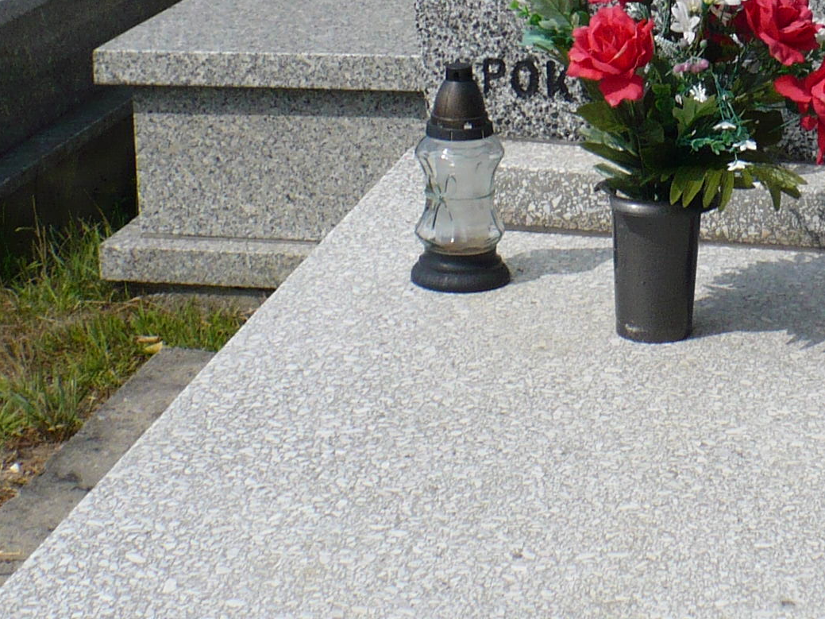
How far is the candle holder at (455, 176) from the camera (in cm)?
326.8
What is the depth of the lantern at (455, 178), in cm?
326.8
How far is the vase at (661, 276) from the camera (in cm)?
298.4
